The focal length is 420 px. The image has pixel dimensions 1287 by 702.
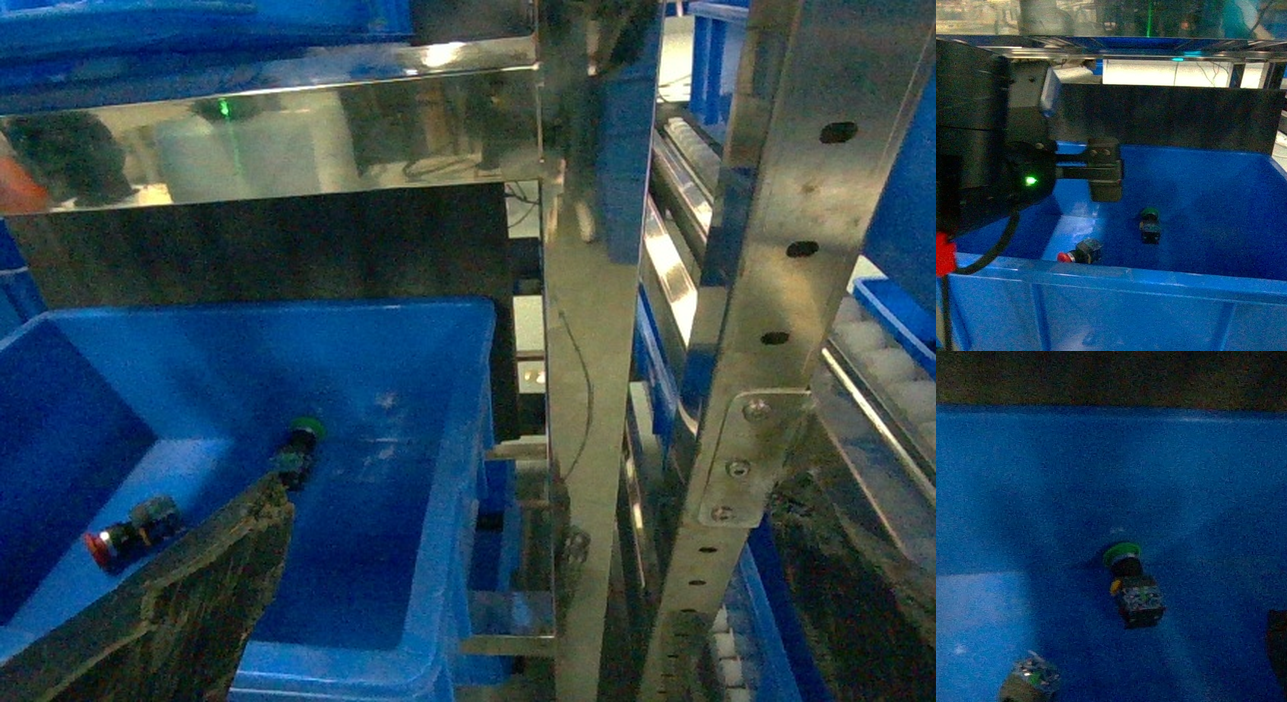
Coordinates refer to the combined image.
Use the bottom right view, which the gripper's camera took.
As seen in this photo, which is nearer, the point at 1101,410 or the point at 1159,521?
the point at 1101,410

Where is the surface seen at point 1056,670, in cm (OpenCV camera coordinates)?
(-4.0, 10.4, 30.1)

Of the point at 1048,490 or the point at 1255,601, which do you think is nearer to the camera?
the point at 1048,490

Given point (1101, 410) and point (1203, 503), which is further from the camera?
point (1203, 503)

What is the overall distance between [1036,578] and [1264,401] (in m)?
0.249

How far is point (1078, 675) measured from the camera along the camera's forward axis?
329 millimetres

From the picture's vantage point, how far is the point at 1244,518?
0.433 m

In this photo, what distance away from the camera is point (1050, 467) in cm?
32.4

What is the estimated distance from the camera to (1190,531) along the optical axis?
42.1 centimetres

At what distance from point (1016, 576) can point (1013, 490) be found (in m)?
0.091

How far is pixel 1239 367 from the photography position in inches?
13.54

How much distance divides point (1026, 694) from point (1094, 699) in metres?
0.065

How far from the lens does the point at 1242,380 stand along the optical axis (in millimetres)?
352

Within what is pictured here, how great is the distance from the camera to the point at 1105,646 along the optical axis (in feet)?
1.155

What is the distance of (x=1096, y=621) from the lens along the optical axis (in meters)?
0.367

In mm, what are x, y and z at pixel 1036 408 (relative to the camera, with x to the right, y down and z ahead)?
(-54, -84, 298)

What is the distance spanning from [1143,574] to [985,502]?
16.9 cm
